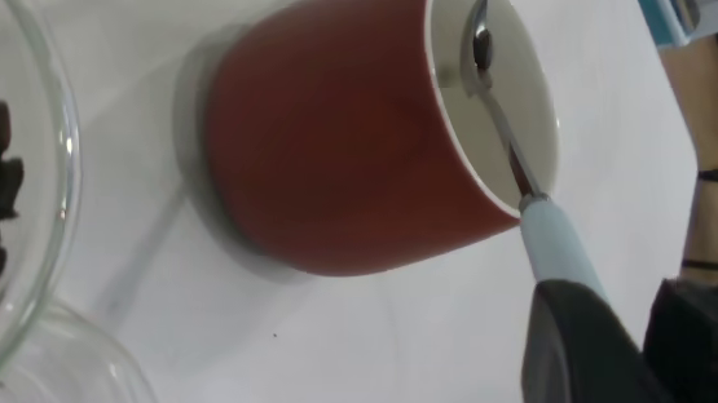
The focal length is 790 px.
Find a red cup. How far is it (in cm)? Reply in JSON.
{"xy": [353, 165], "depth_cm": 20.9}
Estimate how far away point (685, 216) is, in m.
0.68
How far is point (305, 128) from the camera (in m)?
0.21
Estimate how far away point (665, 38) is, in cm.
124.9
